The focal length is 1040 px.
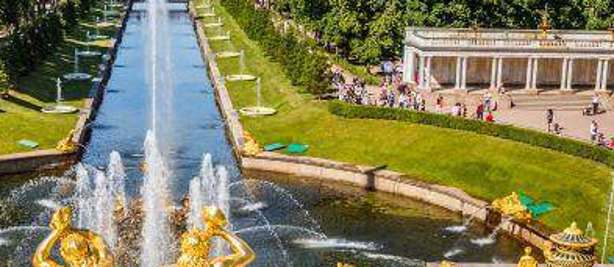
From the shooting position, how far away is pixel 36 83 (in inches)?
3031

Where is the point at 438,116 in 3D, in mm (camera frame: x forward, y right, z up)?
(62293, 7453, 950)

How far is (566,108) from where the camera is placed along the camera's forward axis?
250 feet

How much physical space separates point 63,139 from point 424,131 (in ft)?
69.0

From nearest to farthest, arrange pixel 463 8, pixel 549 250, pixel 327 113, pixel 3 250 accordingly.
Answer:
pixel 549 250
pixel 3 250
pixel 327 113
pixel 463 8

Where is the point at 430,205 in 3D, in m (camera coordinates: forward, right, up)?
(51.57, 5.85, -3.49)

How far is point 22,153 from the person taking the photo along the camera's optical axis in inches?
2213

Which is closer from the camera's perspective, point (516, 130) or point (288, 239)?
point (288, 239)

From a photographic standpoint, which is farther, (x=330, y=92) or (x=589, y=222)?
(x=330, y=92)

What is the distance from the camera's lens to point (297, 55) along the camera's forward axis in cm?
7772

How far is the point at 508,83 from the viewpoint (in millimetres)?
82717

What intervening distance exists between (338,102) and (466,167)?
13181 millimetres

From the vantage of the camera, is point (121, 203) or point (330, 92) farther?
point (330, 92)

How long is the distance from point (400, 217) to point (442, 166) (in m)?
8.90

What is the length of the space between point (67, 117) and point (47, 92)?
868cm

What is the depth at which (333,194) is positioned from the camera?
173ft

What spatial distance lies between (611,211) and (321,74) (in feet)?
88.7

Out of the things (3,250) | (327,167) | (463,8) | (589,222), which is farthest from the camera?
(463,8)

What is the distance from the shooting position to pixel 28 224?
43.9 meters

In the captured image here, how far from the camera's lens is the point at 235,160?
200 ft

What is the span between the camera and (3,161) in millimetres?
54685

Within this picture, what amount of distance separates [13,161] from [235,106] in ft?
76.8

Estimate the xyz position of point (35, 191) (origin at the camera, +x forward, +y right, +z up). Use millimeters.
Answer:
(50823, -13548, -2857)
